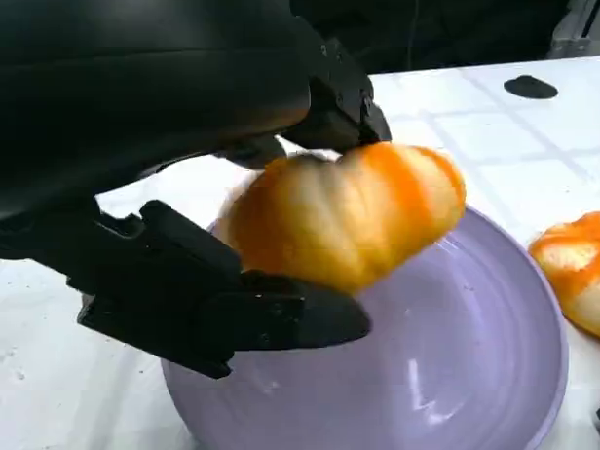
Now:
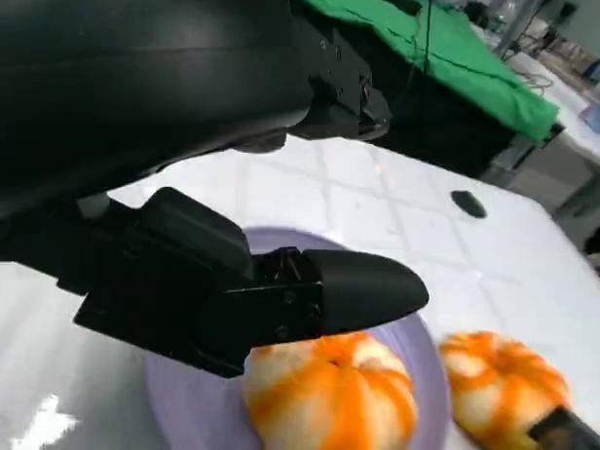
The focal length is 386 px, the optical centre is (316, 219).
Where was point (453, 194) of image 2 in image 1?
[507, 84]
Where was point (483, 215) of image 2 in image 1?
[553, 93]
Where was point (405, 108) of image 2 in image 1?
[425, 26]
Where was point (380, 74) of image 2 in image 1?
[382, 3]
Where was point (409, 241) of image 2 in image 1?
[463, 150]
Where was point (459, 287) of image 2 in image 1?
[542, 178]
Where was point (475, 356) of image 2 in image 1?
[582, 243]
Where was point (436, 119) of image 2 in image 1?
[465, 22]
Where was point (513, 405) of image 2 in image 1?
out of view
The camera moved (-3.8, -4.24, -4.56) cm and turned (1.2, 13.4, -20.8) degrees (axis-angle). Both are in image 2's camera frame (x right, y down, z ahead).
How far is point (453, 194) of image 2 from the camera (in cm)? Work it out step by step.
Match in image 1: (507, 84)
Lens distortion: small
With the camera's turn undone = (507, 84) rotated by (-1.2, -13.4, 20.8) degrees = (435, 158)
Parallax in y = 158 - 194 = -36 px
Pixels from centre = 158 - 219 = -61 px
Depth = (focal length · move down - pixels from centre · move ahead) / parallax = (386 · (-4.24) - (-61) · (-4.56)) / (-36) = (-1636.64 - 278.16) / (-36) = -1914.8 / (-36) = 53.2 cm
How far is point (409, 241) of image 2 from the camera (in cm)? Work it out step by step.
Match in image 1: (463, 150)
Lens distortion: small
With the camera's turn undone = (463, 150) rotated by (-1.2, -13.4, 20.8) degrees = (380, 200)
Parallax in y = 200 - 241 = -41 px
Pixels from centre = 200 - 219 = -19 px
Depth = (focal length · move down - pixels from centre · move ahead) / parallax = (386 · (-4.24) - (-19) · (-4.56)) / (-41) = (-1636.64 - 86.64) / (-41) = -1723.28 / (-41) = 42.0 cm
